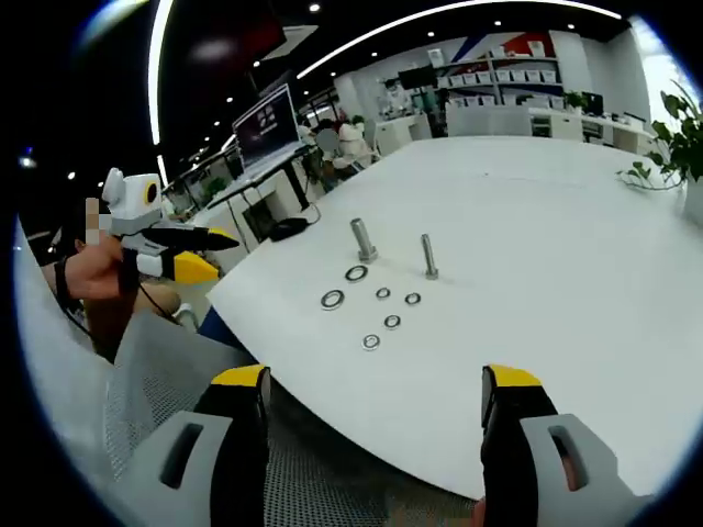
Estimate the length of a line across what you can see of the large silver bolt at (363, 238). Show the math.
Physical span ≈ 6.6 cm
Edges: (359, 218), (369, 261)
Span in pixels = sqrt((369 - 359)^2 + (261 - 218)^2) = 44 px
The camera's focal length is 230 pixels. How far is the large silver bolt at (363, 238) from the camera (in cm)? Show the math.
Depth = focal length * physical span / span in pixels = 230 * 6.6 / 44 = 34.5 cm
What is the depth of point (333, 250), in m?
0.416
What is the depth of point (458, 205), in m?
0.401
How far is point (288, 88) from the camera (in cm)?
56.3
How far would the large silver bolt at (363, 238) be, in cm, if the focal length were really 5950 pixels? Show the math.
Depth = focal length * physical span / span in pixels = 5950 * 6.6 / 44 = 892.5 cm
